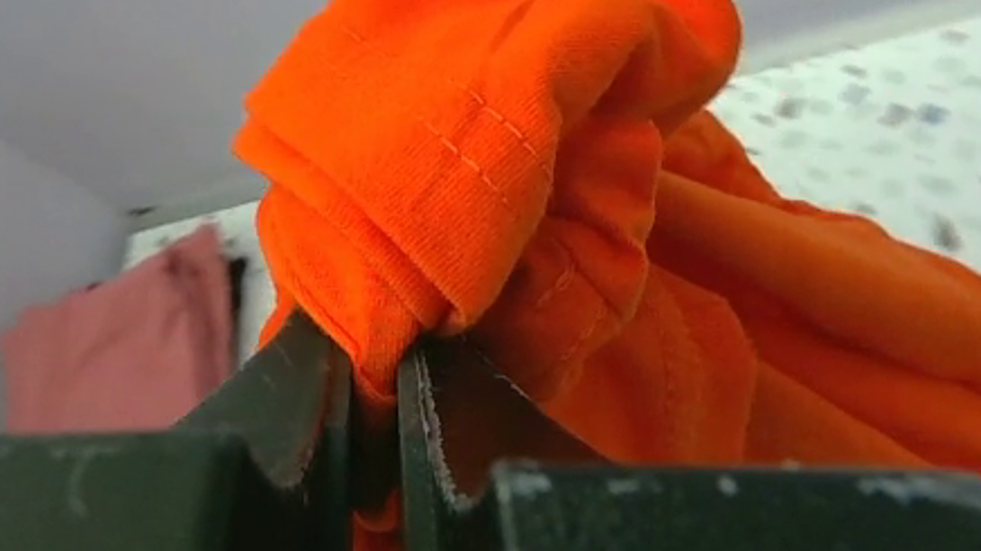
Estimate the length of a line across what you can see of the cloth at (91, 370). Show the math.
True span: about 24.9 cm
Opposite edges: (7, 411), (228, 305)
Span in the image = sqrt((228 - 7)^2 + (411 - 305)^2) = 245 px
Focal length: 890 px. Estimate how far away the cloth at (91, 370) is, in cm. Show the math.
Depth = focal length * true span / span in the image = 890 * 24.9 / 245 = 90.5 cm
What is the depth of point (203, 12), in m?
0.77
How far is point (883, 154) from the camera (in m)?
0.62
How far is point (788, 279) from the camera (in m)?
0.17
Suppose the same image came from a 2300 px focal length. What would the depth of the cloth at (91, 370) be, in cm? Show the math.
Depth = focal length * true span / span in the image = 2300 * 24.9 / 245 = 233.8 cm
